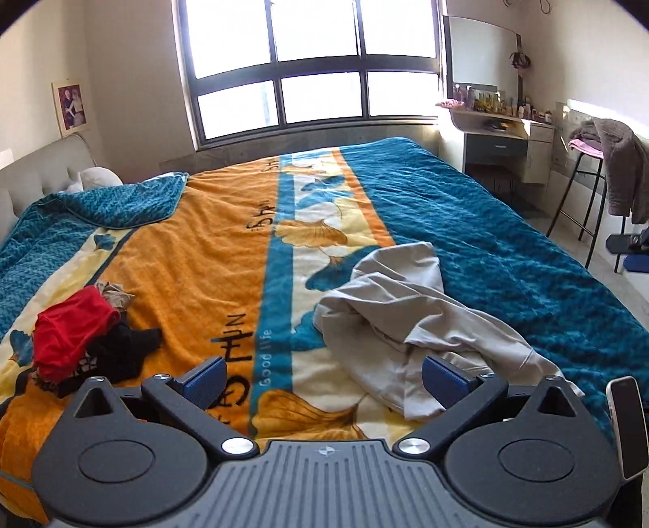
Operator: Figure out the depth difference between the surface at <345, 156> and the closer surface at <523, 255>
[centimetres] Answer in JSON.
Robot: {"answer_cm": 76.2}
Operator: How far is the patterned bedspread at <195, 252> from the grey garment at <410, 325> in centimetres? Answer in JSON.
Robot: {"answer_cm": 64.6}
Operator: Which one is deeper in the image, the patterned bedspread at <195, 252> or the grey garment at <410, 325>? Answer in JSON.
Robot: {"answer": "patterned bedspread"}
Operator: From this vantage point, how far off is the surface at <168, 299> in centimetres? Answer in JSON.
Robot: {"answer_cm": 63.6}
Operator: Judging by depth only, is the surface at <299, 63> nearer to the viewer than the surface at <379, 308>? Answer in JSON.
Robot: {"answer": false}
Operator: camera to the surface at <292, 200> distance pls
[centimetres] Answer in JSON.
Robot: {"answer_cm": 100.9}
